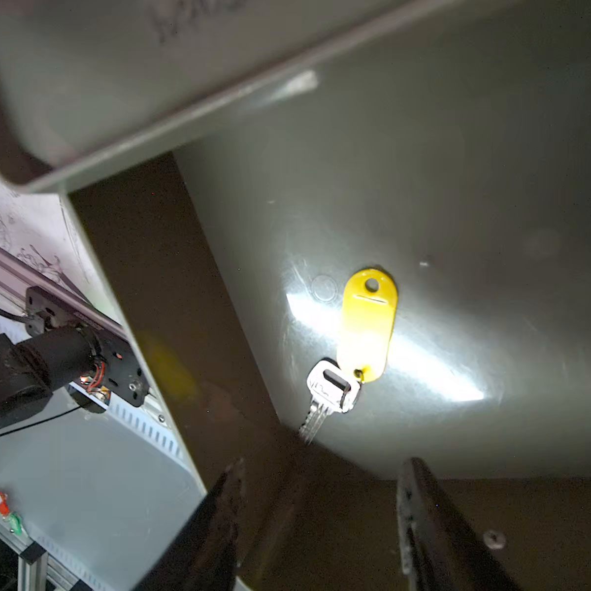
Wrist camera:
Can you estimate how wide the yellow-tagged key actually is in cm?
Approximately 2.2 cm.

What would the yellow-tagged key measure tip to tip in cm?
Roughly 4.7 cm.

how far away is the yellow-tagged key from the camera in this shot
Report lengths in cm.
Looks like 13.6 cm.

